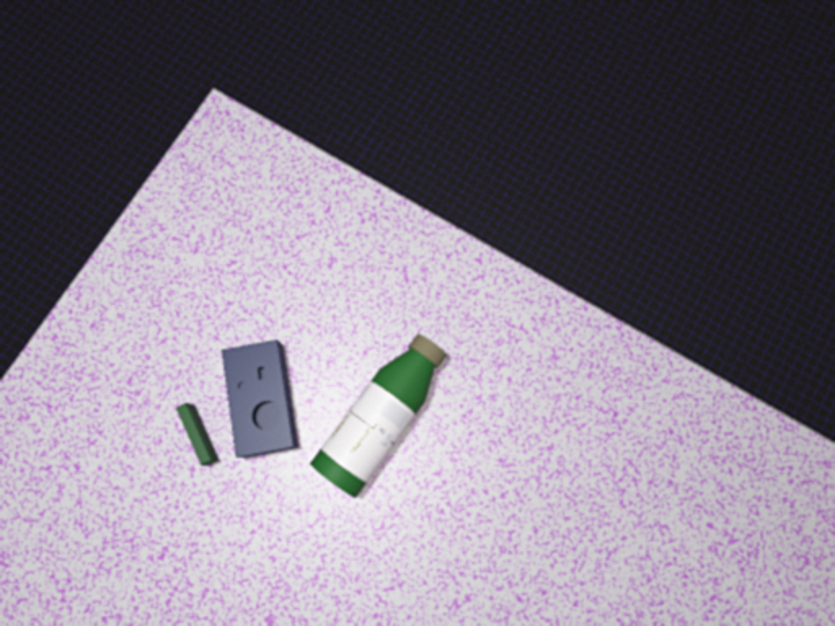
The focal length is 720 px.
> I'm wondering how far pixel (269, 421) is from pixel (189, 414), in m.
approx. 0.06 m
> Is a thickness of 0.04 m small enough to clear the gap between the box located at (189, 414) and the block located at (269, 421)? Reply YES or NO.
NO
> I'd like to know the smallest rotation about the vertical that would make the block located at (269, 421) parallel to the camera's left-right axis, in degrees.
approx. 79 degrees
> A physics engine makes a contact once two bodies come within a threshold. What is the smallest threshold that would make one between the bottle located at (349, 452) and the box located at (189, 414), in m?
approx. 0.08 m
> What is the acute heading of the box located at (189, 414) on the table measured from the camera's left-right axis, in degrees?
approx. 63 degrees
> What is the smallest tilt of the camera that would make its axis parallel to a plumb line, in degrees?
approx. 12 degrees
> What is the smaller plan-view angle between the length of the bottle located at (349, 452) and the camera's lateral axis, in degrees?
approx. 54 degrees
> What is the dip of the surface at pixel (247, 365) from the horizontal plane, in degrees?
approx. 0 degrees
